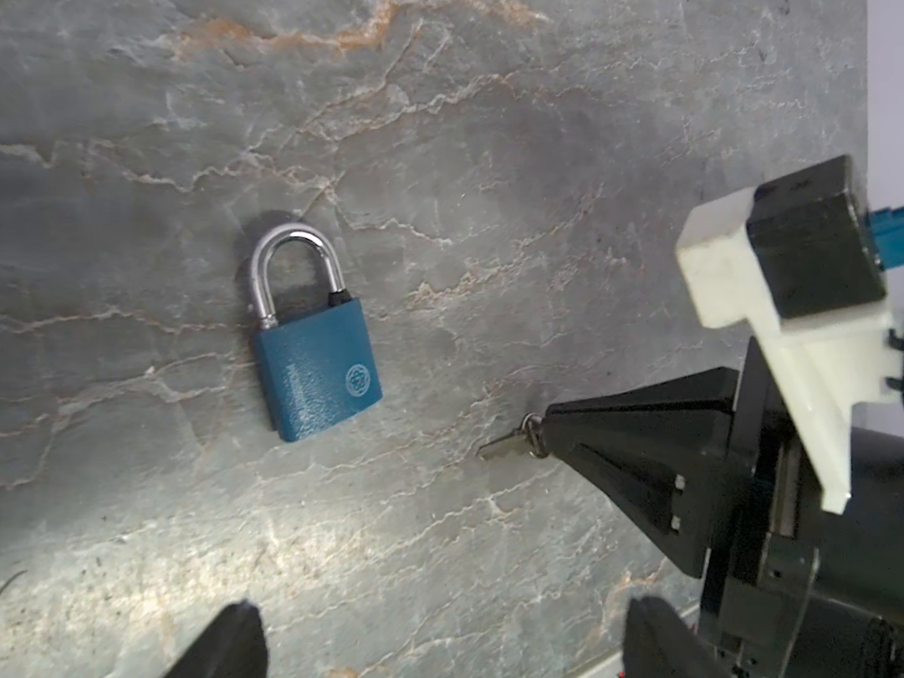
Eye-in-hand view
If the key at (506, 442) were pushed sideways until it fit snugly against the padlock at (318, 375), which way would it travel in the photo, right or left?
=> Left
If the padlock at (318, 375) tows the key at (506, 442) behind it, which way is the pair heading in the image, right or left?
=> Left
